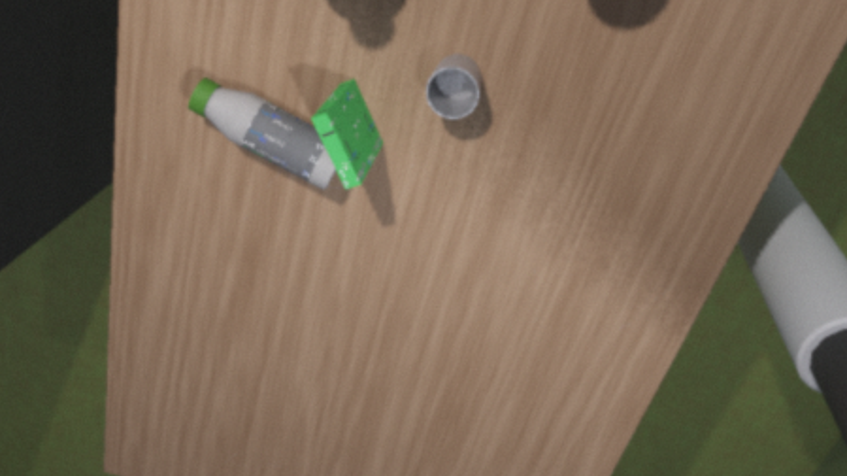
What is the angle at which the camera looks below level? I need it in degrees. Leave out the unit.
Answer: 60
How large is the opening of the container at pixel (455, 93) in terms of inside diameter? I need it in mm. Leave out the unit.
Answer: 37
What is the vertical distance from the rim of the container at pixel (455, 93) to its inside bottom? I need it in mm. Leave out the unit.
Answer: 38
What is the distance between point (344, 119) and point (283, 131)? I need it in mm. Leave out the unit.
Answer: 64
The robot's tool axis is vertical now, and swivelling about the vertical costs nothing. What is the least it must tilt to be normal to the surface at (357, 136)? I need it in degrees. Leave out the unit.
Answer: 90
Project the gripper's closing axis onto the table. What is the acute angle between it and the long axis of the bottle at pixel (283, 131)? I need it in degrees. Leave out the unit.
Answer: 30
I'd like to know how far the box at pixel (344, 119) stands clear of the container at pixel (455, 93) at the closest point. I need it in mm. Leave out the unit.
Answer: 60
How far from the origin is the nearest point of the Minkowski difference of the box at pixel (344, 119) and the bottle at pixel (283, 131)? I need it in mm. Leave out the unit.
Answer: 10
